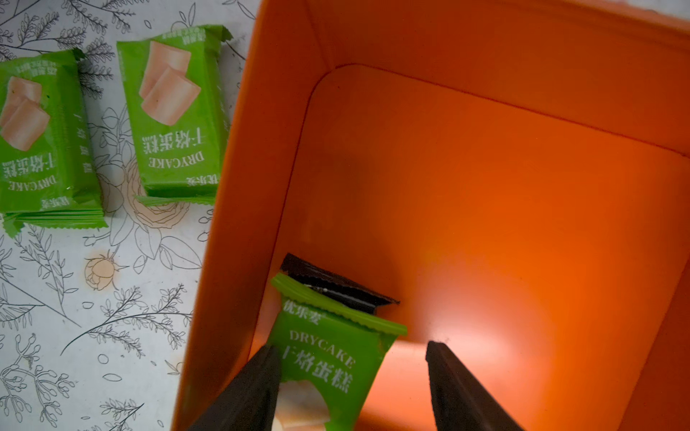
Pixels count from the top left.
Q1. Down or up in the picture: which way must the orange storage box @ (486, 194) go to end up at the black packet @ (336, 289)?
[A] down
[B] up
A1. [A]

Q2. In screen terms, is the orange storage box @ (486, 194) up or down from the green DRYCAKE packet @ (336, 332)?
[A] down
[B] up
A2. [B]

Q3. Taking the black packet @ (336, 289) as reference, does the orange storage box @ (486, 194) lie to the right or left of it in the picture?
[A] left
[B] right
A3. [B]

